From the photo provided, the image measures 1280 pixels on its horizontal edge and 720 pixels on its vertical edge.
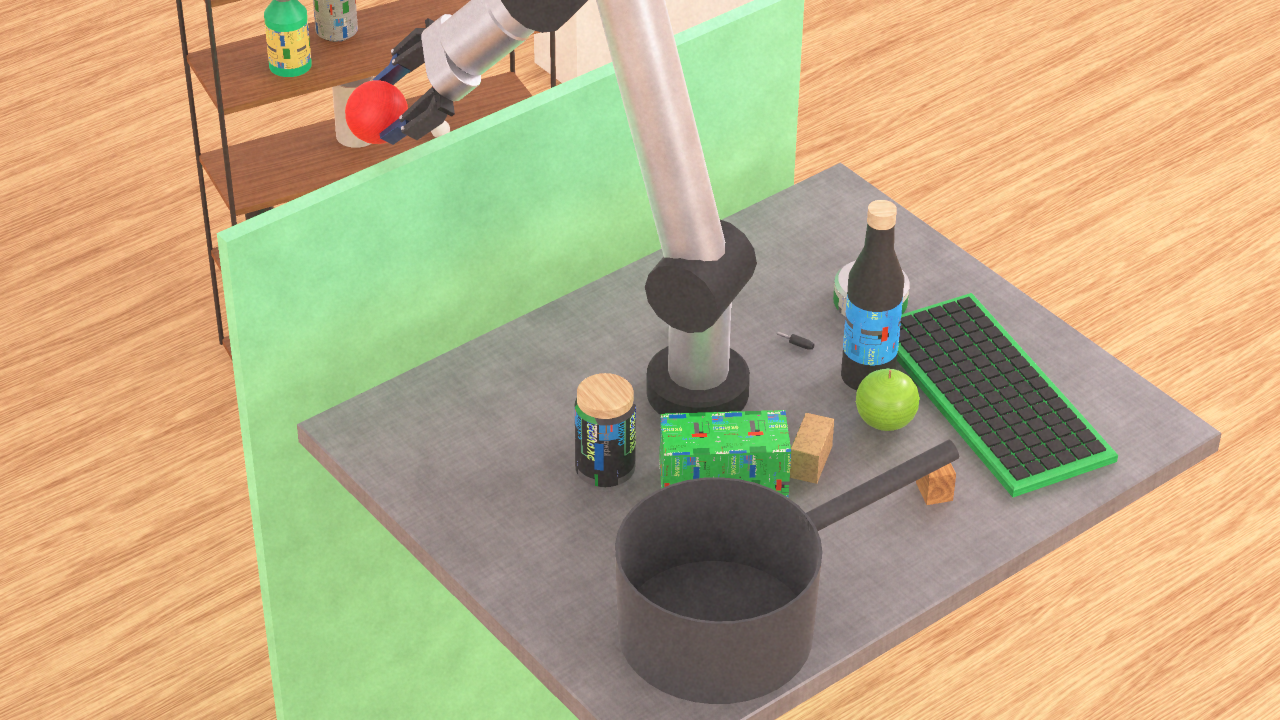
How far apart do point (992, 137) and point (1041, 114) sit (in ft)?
0.406

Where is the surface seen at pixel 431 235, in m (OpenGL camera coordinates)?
(-0.234, 0.140, -2.938)

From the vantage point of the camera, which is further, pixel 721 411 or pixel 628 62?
pixel 721 411

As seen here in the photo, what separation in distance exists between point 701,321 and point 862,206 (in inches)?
18.40

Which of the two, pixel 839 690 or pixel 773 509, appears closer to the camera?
pixel 773 509

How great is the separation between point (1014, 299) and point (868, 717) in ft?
3.107

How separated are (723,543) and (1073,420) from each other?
432 millimetres

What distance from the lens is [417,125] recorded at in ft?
9.092

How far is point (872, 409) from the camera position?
9.131 feet

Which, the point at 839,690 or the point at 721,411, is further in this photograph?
the point at 839,690

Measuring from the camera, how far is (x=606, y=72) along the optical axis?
298.9 centimetres

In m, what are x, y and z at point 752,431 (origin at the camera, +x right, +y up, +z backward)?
(0.116, -0.074, -2.705)

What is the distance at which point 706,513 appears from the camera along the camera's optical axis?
2.619 m

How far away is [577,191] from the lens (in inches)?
120.31

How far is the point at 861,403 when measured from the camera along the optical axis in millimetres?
2793

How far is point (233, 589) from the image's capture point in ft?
12.845

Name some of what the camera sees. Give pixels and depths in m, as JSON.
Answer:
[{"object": "bottle", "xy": [873, 300], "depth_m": 2.781}, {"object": "box", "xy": [726, 447], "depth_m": 2.686}]

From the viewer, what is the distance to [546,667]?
255.4cm
